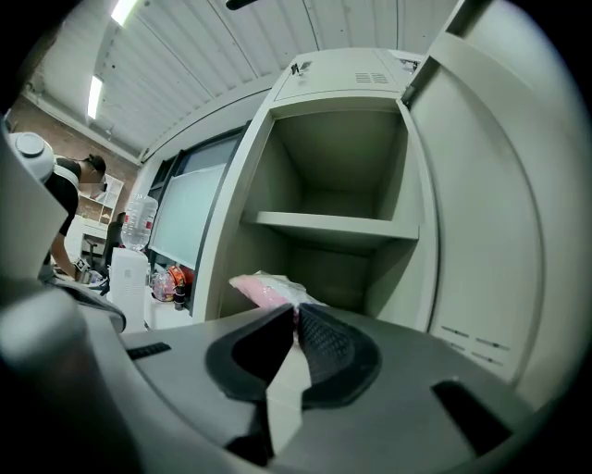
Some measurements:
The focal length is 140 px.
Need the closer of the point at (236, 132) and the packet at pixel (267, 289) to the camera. The nearer one is the packet at pixel (267, 289).
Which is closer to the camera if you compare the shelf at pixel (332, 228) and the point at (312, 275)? The shelf at pixel (332, 228) is closer to the camera.
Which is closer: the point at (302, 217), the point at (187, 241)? The point at (302, 217) is nearer.
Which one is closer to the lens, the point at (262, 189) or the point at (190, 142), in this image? The point at (262, 189) is closest.
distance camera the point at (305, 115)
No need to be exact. Somewhere near 23 cm.
